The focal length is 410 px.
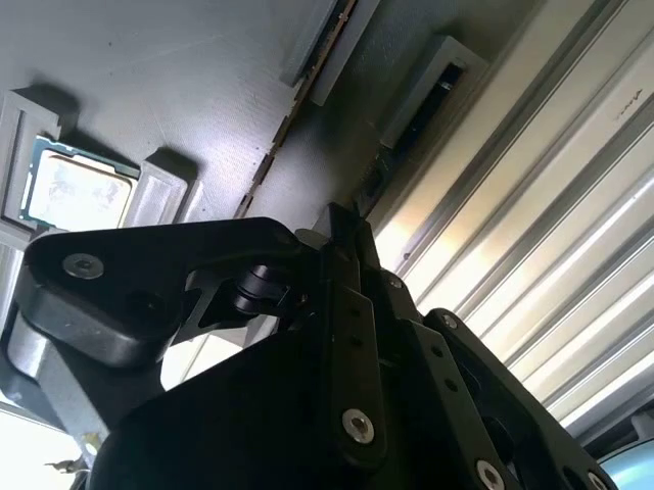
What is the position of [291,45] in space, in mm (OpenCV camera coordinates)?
(-11, -66, 132)

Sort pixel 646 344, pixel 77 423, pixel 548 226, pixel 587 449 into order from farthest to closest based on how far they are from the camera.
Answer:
pixel 587 449
pixel 646 344
pixel 548 226
pixel 77 423

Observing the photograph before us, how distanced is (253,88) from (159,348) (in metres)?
0.100

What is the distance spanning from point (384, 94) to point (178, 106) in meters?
0.073

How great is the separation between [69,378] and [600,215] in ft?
0.624

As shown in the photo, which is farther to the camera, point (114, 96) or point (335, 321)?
point (114, 96)

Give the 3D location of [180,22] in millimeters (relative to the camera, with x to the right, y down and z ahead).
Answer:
(-47, -72, 130)

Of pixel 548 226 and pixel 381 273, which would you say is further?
pixel 548 226

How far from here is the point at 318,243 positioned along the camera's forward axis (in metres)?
0.126

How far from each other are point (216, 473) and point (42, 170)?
5.43 inches

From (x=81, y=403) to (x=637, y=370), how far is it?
0.251m

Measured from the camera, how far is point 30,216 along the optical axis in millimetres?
154

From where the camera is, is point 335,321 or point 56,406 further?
point 335,321

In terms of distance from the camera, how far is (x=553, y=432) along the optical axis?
8.6 cm

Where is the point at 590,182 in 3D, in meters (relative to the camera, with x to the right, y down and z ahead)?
(0.106, -0.025, 0.161)

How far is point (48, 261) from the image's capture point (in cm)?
7.0

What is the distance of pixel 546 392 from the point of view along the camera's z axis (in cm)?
21.7

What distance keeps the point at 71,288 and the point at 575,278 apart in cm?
19.4

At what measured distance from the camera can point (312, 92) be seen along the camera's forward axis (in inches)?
5.03

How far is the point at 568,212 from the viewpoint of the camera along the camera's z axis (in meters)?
0.168

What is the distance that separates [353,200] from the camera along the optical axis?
6.29 inches

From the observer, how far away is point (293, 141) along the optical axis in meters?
0.147

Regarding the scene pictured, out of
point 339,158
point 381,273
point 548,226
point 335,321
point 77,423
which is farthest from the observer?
point 548,226
